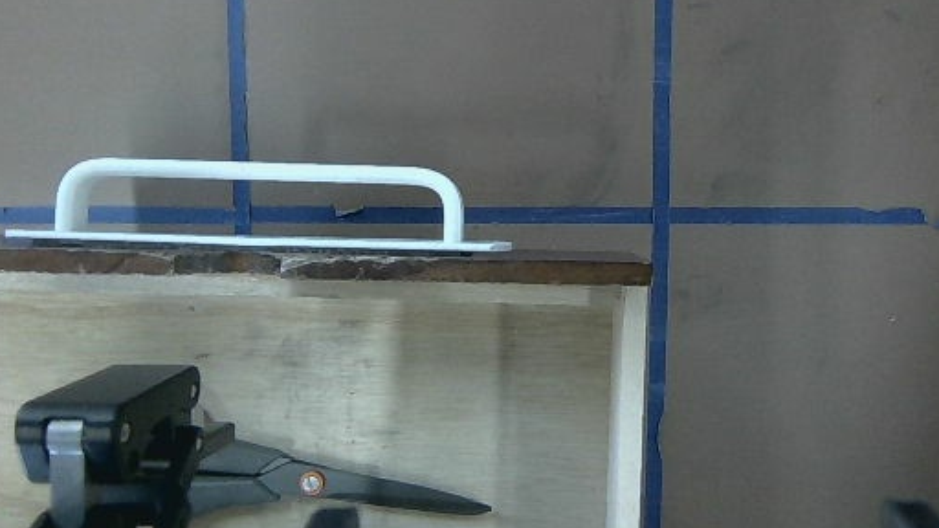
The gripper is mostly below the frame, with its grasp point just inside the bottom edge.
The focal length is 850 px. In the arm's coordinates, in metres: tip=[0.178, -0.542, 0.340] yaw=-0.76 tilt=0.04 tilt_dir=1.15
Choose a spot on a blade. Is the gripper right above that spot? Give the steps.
Blade: at (323, 483)
Where the gripper would land: (585, 308)
Gap right in the picture ~ -0.119 m
Gap up in the picture ~ -0.074 m
Picture right, in the arm's axes = (cos(yaw), sin(yaw)) = (cos(-0.76), sin(-0.76)) = (0.725, -0.689)
Picture up, in the arm's axes = (-sin(yaw), cos(yaw)) = (0.689, 0.725)
Move = gap right * picture right + gap up * picture up = -0.119 * (0.725, -0.689) + (-0.074) * (0.689, 0.725) = (-0.137, 0.028) m
Goal = tip + move = (0.178, -0.542) + (-0.137, 0.028) = (0.041, -0.514) m
Distance to move = sqrt((-0.137)**2 + 0.028**2) = 0.140 m
Lined up (within 0.02 m)? 0.140 >= 0.02, so no
